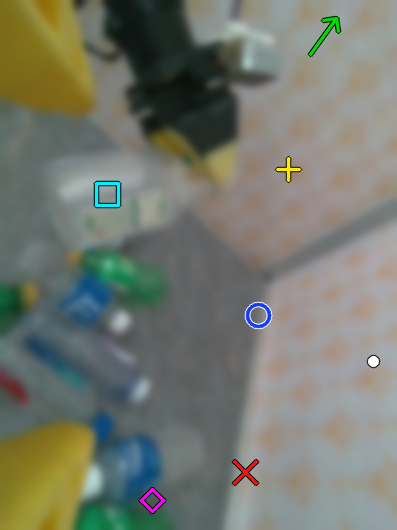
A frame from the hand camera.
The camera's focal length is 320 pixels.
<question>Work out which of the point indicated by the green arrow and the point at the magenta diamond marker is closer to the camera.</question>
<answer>the point at the magenta diamond marker</answer>
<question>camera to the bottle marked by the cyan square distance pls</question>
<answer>0.236 meters</answer>
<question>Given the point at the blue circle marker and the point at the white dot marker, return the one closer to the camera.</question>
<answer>the point at the white dot marker</answer>
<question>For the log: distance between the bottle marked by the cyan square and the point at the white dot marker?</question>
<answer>0.485 meters</answer>
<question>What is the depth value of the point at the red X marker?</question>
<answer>0.543 meters</answer>
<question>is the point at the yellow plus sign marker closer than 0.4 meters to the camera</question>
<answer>no</answer>
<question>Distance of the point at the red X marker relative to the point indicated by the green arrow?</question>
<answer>0.758 meters</answer>
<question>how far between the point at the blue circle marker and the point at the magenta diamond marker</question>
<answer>0.429 meters</answer>
